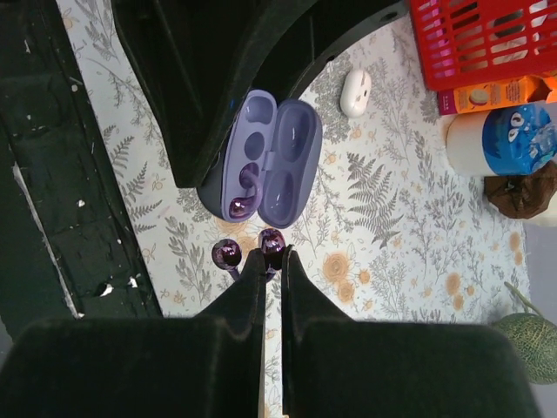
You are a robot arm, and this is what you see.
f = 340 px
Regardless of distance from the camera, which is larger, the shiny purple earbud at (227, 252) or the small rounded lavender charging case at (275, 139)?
small rounded lavender charging case
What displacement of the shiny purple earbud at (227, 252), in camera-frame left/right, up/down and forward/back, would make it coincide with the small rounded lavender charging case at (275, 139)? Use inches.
0.8 right, 2.0 up, 1.0 forward
